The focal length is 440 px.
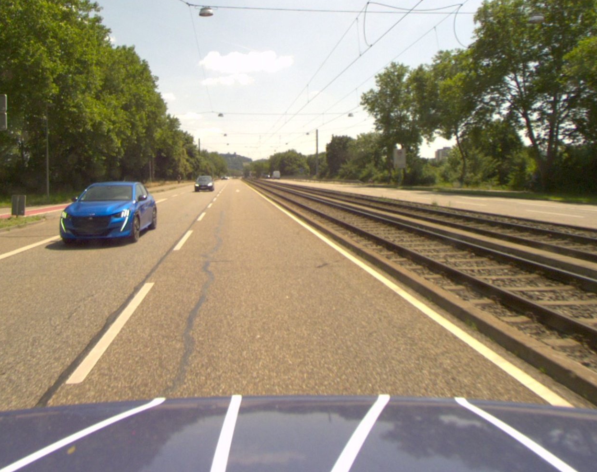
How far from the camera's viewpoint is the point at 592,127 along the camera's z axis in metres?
35.9

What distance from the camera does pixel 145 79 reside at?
48.7 meters

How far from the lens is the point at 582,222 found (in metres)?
16.4

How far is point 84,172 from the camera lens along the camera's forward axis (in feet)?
144

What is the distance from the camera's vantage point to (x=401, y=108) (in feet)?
195

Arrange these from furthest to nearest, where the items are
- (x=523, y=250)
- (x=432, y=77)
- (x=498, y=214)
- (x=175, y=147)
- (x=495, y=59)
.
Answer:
(x=175, y=147), (x=432, y=77), (x=495, y=59), (x=498, y=214), (x=523, y=250)

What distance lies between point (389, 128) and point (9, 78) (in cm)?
5026

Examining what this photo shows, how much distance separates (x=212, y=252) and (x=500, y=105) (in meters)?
36.6

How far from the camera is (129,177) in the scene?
5598 cm

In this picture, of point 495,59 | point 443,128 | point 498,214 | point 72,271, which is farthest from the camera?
point 443,128

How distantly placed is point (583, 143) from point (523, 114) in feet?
22.9

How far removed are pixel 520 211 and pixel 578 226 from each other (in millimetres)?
6335

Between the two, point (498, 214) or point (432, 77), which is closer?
point (498, 214)

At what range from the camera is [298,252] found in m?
9.45

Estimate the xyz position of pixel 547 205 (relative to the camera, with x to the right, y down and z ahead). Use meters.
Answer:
(13.15, -1.84, 25.88)

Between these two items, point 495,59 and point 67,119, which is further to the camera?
point 495,59

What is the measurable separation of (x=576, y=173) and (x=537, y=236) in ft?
106

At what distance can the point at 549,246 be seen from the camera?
38.2ft

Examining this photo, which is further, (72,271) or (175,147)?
(175,147)

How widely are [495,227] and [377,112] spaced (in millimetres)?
52735

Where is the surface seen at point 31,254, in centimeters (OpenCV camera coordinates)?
(-604, 43, 915)

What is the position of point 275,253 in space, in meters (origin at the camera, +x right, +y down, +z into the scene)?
(-0.58, 0.33, 9.36)

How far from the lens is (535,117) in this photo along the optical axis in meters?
38.8
